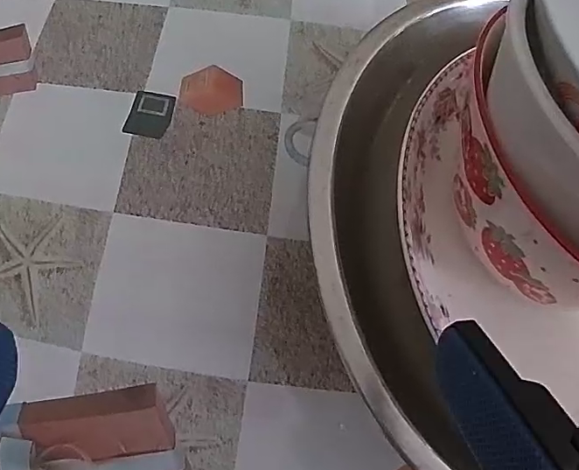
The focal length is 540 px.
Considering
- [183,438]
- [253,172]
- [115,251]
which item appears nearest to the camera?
[183,438]

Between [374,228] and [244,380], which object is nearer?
[374,228]

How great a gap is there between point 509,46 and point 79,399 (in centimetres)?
18.8

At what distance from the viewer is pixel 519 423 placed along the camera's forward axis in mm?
82

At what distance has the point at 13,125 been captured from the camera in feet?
0.746

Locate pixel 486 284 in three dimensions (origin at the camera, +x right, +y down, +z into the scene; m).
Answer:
(0.074, 0.019, 0.192)

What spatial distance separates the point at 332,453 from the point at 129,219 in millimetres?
127

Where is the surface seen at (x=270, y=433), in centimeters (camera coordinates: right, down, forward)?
(-0.6, 7.6, 19.6)

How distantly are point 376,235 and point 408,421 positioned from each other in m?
0.059

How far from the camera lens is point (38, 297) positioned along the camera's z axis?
0.201 meters

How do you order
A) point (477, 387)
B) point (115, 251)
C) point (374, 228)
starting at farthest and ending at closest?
point (115, 251), point (374, 228), point (477, 387)

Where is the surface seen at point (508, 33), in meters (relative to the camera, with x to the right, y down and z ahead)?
(0.055, -0.047, 0.117)

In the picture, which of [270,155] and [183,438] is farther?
[270,155]

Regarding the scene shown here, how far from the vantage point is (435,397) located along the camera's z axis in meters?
0.149

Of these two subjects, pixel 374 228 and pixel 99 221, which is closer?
pixel 374 228

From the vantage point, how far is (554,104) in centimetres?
10.9

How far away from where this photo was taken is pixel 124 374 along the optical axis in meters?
0.196

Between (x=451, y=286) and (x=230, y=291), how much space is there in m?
0.086

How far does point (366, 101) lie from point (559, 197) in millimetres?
86

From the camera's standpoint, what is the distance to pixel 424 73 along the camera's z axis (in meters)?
0.199

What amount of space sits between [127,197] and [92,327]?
0.058 m

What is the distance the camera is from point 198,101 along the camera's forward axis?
0.798 feet

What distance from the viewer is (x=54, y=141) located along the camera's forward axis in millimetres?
227
